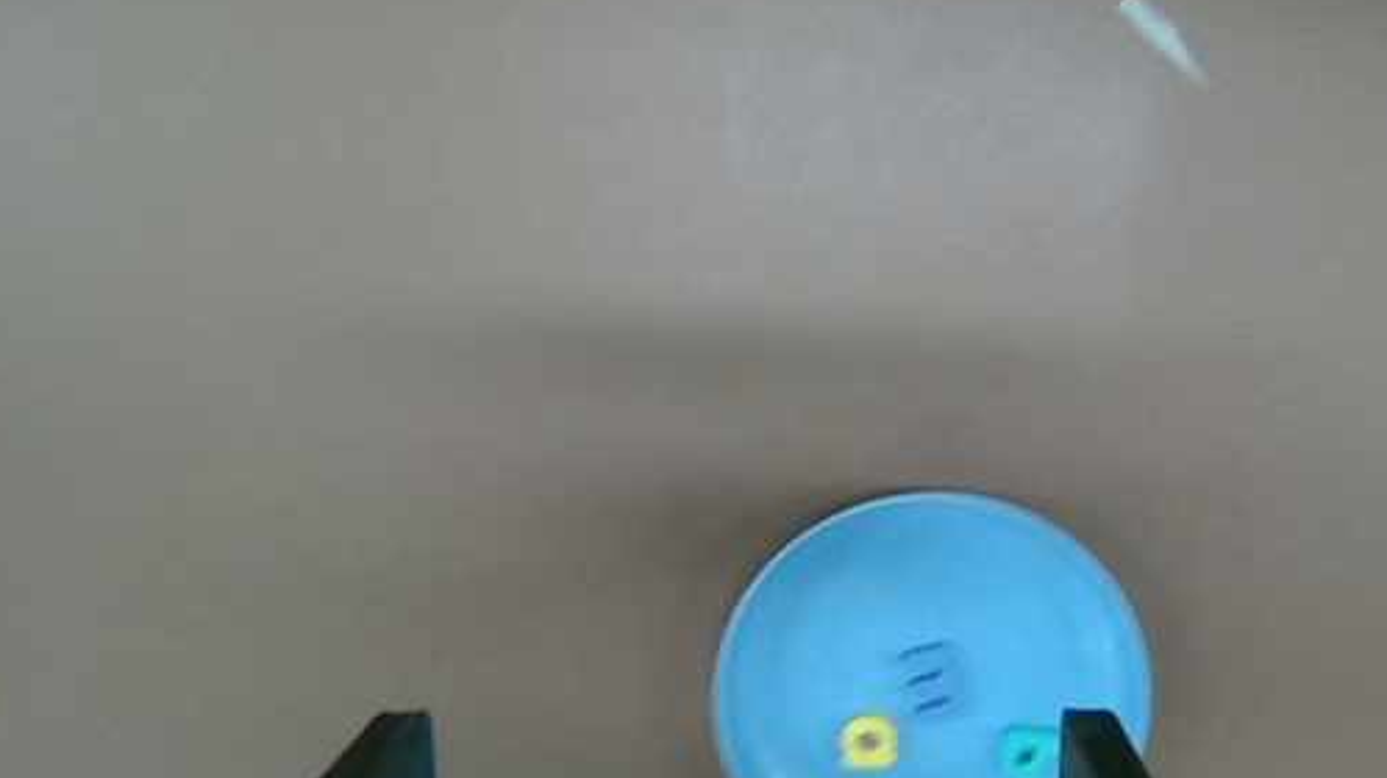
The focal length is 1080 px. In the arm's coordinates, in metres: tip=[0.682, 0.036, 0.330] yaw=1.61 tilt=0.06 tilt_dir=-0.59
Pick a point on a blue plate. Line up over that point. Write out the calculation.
Blue plate: at (838, 623)
Spot straight below the gripper: (822, 363)
Offset right in the picture ≈ 0.005 m
Offset up in the picture ≈ -0.122 m
Picture right, in the arm's axes = (cos(yaw), sin(yaw)) = (cos(1.61), sin(1.61)) = (-0.039, 0.999)
Picture up, in the arm's axes = (-sin(yaw), cos(yaw)) = (-0.999, -0.039)
Move = offset right × picture right + offset up × picture up = 0.005 × (-0.039, 0.999) + (-0.122) × (-0.999, -0.039) = (0.122, 0.010) m
New position = tip + move = (0.682, 0.036) + (0.122, 0.010) = (0.804, 0.046) m
Length of the move = √(0.122² + 0.010²) = 0.122 m
Already lined up (within 0.02 m)? 0.122 ≥ 0.02, so no
